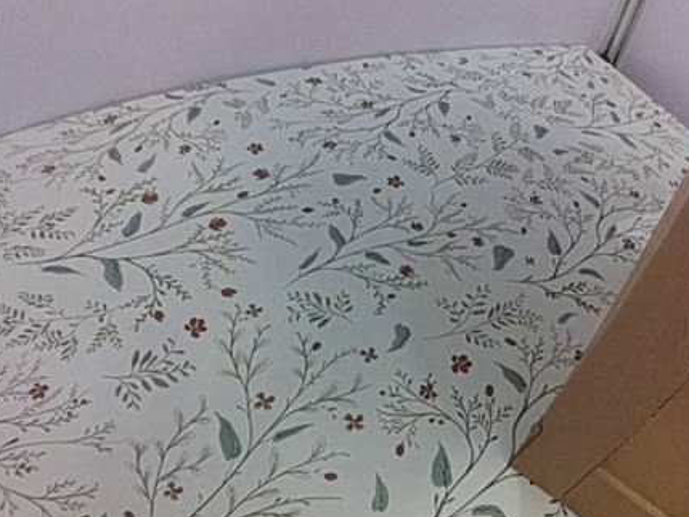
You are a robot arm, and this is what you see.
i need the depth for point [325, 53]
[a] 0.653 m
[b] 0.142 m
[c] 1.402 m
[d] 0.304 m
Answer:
a
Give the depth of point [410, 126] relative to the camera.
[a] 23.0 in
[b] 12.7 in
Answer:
a
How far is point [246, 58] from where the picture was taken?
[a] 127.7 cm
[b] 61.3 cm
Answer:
b
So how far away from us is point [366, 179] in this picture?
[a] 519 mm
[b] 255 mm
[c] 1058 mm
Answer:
a
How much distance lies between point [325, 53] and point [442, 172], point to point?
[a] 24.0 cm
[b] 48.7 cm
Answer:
a
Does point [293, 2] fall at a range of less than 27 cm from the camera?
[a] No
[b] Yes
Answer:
a
